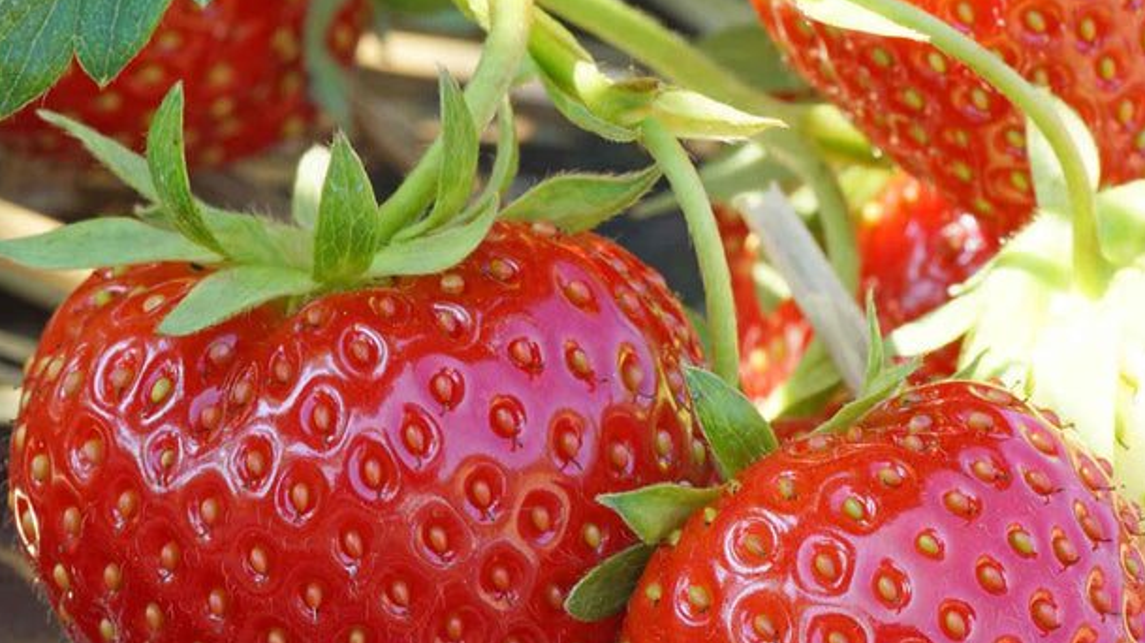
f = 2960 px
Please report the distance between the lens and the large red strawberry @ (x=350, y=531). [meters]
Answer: Close to 0.16 m.
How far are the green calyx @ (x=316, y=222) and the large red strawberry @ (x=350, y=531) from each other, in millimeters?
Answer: That's roughly 17 mm.
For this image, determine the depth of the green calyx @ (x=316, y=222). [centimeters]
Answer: That's 16 cm.
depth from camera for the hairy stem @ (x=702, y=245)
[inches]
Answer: 7 in or so.
